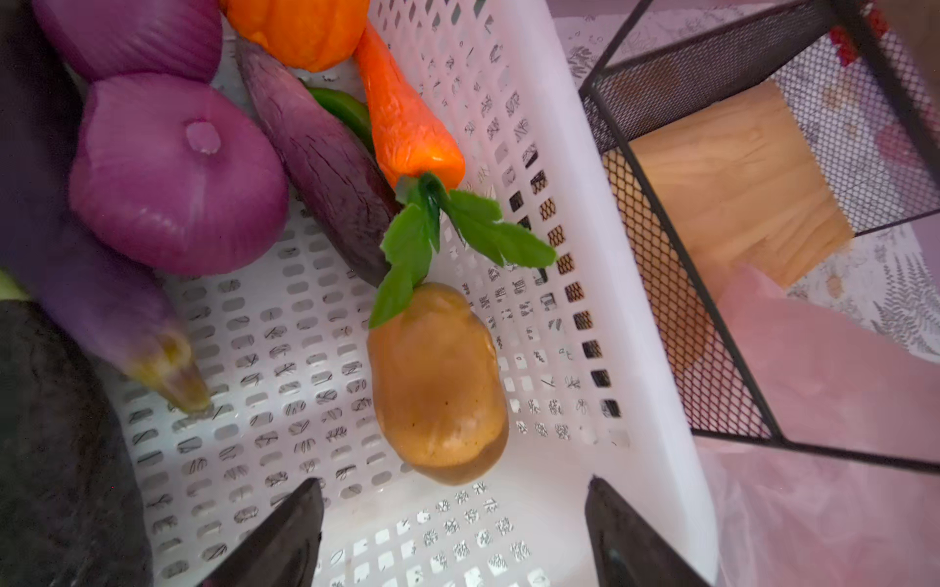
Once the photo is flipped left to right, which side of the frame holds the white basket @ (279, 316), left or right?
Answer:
right
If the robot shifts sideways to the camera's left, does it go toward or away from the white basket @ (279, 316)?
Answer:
toward
